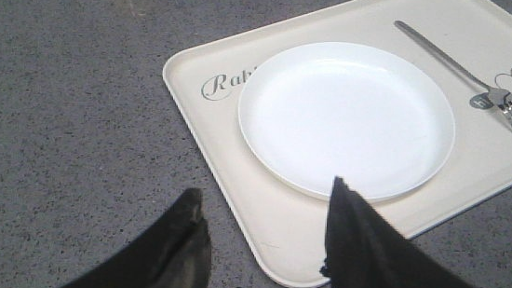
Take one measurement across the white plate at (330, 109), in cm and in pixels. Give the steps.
Real span ≈ 18.3 cm
Opposite edges: (238, 117), (454, 124)
Span in pixels = sqrt((454 - 238)^2 + (124 - 117)^2) = 216 px
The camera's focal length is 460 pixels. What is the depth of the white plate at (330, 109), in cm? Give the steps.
Depth = focal length * real span / span in pixels = 460 * 18.3 / 216 = 39.0 cm
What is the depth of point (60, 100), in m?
0.423
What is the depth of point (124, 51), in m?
0.472
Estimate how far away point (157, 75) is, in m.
0.447
